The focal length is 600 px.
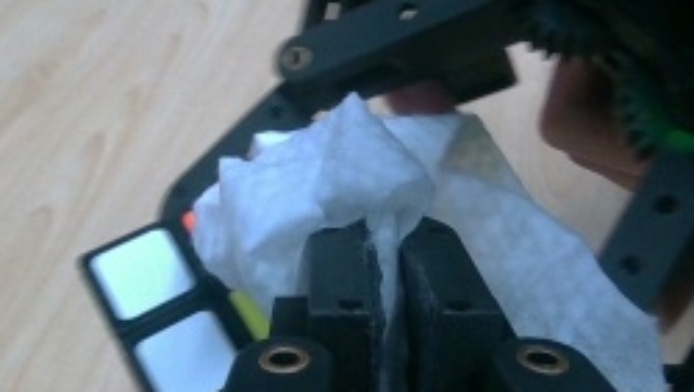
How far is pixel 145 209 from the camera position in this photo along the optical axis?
0.27 metres

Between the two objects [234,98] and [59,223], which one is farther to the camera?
[234,98]

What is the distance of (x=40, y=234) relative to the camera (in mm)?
265

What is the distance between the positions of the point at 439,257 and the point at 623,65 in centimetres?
4.7

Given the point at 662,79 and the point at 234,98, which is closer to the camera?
the point at 662,79

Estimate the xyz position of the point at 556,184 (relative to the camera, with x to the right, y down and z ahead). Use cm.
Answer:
(9.4, -0.4, 27.5)

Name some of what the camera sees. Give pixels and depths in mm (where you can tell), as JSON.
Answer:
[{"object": "black puzzle cube", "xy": [151, 315]}, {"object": "crumpled white wipe", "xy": [345, 176], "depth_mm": 96}]

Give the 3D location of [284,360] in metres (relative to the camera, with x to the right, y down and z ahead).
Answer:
(-0.007, 0.020, 0.070)

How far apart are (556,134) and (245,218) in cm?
9.4

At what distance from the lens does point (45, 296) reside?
245 mm

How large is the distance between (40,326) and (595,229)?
234mm

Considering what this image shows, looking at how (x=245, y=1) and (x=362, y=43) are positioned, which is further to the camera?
(x=245, y=1)

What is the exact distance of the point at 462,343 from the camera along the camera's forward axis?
0.242ft

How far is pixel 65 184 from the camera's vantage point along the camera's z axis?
283mm

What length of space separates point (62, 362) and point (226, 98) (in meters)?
0.16

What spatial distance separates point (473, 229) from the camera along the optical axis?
10.3 cm

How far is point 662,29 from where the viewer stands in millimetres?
91

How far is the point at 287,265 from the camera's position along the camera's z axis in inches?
3.73
